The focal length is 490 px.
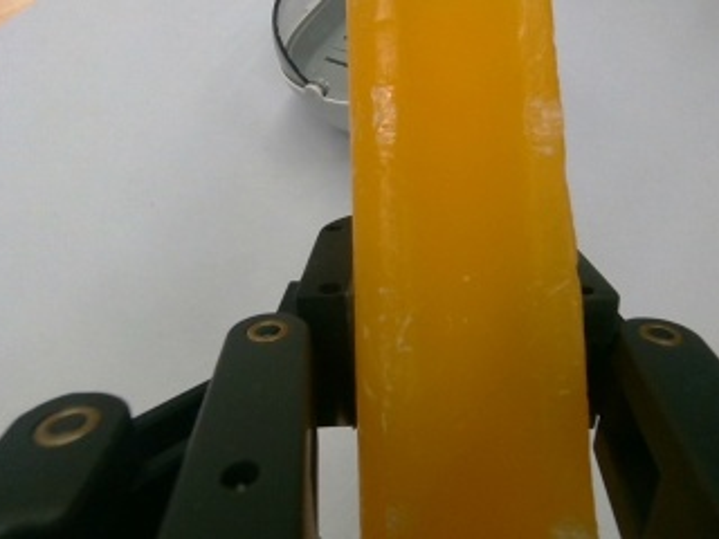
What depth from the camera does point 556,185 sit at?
0.07 m

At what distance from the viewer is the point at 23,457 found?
0.191 feet

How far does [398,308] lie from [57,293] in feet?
0.76

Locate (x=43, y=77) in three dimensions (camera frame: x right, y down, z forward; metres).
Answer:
(-0.177, -0.109, 0.292)

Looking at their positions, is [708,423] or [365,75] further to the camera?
[365,75]

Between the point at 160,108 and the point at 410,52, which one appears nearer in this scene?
the point at 410,52

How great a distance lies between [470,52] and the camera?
7.7 centimetres

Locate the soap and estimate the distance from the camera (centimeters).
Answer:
(463, 279), 7.2 centimeters

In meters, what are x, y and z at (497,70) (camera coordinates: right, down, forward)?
(0.022, -0.032, 0.076)

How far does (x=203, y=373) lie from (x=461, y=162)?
0.19m

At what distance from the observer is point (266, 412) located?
0.203 feet

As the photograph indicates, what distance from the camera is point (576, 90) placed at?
0.26m

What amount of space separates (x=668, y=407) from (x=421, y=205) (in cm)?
4.3

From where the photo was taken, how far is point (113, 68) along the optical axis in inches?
11.44

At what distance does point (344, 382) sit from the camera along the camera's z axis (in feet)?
0.28

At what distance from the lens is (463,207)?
0.07 metres

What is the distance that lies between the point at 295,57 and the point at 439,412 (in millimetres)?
213

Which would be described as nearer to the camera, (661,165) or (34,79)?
(661,165)
